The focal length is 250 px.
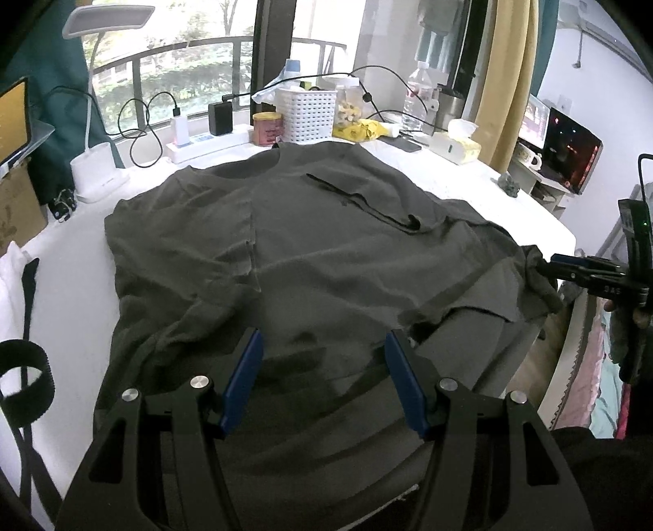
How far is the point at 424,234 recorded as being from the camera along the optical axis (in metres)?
0.259

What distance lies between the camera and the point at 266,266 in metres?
0.197

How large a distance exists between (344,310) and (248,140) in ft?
1.311

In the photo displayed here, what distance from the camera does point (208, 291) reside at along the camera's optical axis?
16.6cm

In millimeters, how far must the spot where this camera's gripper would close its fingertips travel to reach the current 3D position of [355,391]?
44

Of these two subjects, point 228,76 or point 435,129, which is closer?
point 435,129

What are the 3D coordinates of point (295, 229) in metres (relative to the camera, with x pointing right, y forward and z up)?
(-0.028, 0.240, 0.041)

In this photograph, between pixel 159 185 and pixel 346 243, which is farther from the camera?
pixel 159 185

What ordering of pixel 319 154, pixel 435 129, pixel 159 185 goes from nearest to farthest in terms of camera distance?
pixel 159 185
pixel 319 154
pixel 435 129

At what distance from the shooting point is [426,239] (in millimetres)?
254

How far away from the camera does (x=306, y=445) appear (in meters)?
0.111

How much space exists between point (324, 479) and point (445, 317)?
127mm

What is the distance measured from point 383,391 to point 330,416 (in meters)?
0.033

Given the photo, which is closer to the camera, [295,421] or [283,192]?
[295,421]

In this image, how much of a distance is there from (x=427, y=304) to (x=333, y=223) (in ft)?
0.405

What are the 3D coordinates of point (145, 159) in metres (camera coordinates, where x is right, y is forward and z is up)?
(-0.335, 0.348, 0.210)

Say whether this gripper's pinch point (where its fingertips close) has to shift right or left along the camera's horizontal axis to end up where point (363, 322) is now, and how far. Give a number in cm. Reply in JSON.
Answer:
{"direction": "right", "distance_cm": 2.8}

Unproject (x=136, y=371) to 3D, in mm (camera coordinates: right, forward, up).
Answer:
(-114, 112, -61)

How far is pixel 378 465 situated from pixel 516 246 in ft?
0.951

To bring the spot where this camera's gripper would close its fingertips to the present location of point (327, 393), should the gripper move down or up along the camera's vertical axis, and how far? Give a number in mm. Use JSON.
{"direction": "down", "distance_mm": 38}

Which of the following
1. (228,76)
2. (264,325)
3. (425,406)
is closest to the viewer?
(425,406)

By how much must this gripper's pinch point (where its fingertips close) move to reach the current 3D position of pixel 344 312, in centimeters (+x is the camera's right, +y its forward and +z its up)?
(1.5, 4.8, 0.6)

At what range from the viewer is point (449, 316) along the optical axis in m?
0.155

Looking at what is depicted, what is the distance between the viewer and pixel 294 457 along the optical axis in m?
0.105

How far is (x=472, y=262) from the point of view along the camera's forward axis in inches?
9.62

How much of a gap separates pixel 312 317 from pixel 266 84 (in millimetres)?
508

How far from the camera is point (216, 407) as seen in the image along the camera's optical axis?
6.5cm
